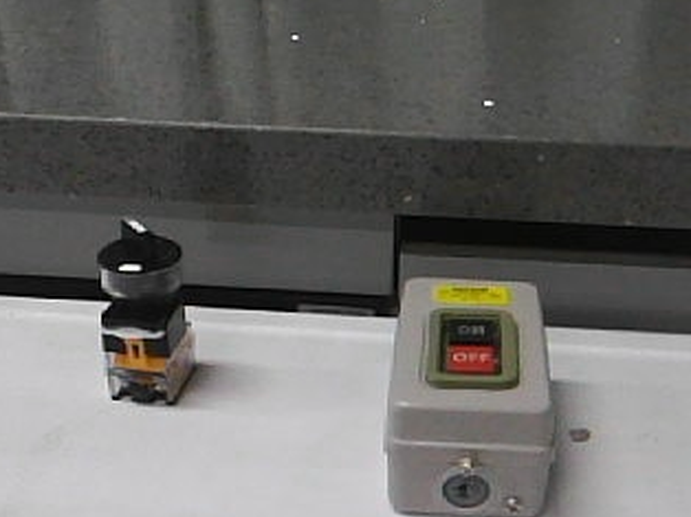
I'm checking: point (163, 273) further than 80 cm from the camera?
A. No
B. Yes
=> A. No
I'm checking: point (234, 251) further than 33 cm from the camera?
A. No
B. Yes
=> B. Yes
I'm checking: point (406, 256) further than 100 cm from the camera?
A. Yes
B. No
=> B. No
I'm checking: point (639, 181) further than 30 cm from the camera?
A. Yes
B. No
=> A. Yes
